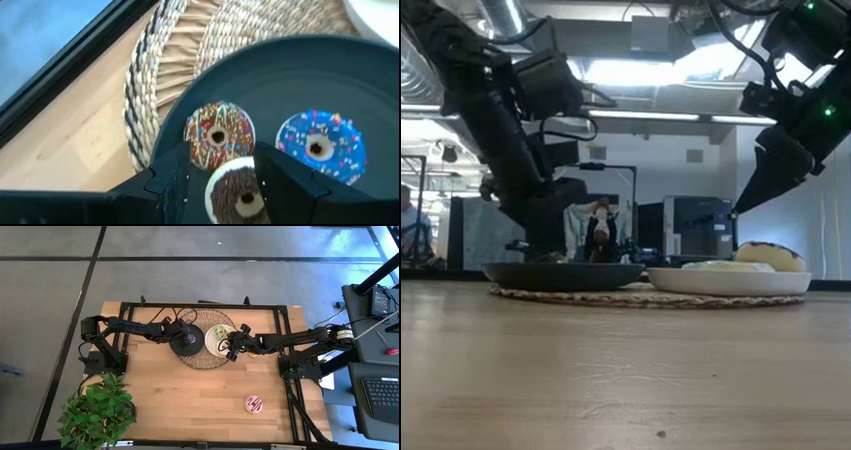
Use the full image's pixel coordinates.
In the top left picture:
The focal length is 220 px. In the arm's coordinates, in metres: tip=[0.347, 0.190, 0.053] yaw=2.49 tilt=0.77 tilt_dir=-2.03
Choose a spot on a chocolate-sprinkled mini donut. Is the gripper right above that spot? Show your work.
Chocolate-sprinkled mini donut: pixel (218, 134)
Going straight down, the gripper lands at: (224, 163)
Offset right in the image: about -0.003 m
Offset up in the image: about 0.020 m
Image right, in the arm's axes = (cos(yaw), sin(yaw)) = (cos(2.49), sin(2.49)) = (-0.795, 0.606)
Image up, in the arm's axes = (-sin(yaw), cos(yaw)) = (-0.606, -0.795)
Move = offset right * image right + offset up * image up = -0.003 * (-0.795, 0.606) + 0.020 * (-0.606, -0.795) = (-0.010, -0.018) m
Goal = tip + move = (0.347, 0.190) + (-0.010, -0.018) = (0.337, 0.172) m
Length of the move = sqrt((-0.010)^2 + (-0.018)^2) = 0.021 m
Lined up (within 0.02 m)? 0.021 >= 0.02, so no
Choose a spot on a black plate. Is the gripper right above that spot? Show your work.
Black plate: pixel (384, 79)
Going straight down, the gripper lands at: (224, 163)
Offset right in the image: about 0.105 m
Offset up in the image: about 0.050 m
Image right, in the arm's axes = (cos(yaw), sin(yaw)) = (cos(2.49), sin(2.49)) = (-0.795, 0.606)
Image up, in the arm's axes = (-sin(yaw), cos(yaw)) = (-0.606, -0.795)
Move = offset right * image right + offset up * image up = 0.105 * (-0.795, 0.606) + 0.050 * (-0.606, -0.795) = (-0.114, 0.024) m
Goal = tip + move = (0.347, 0.190) + (-0.114, 0.024) = (0.233, 0.214) m
Length of the move = sqrt((-0.114)^2 + 0.024^2) = 0.116 m
Lined up (within 0.02 m)? 0.116 >= 0.02, so no
